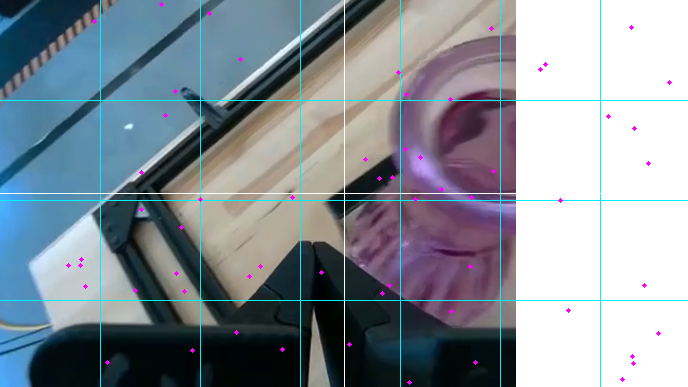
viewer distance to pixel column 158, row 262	385 millimetres
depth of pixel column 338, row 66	409 millimetres
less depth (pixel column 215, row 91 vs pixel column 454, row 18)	Pixel column 454, row 18
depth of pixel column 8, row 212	1736 millimetres
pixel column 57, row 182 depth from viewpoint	1701 millimetres
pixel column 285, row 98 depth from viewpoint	416 millimetres
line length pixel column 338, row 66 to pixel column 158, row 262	305 millimetres
